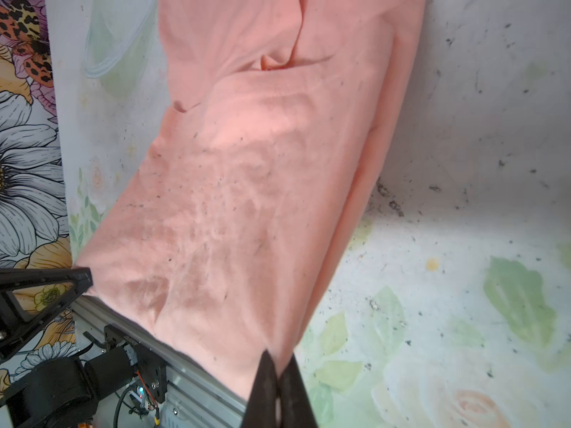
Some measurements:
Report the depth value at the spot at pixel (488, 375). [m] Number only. 0.157
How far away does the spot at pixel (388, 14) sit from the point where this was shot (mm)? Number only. 165
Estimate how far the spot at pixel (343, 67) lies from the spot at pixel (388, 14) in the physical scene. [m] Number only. 0.040
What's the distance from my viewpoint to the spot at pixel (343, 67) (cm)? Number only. 16.8
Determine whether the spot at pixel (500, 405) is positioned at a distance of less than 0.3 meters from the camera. yes
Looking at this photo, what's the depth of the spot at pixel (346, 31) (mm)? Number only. 173
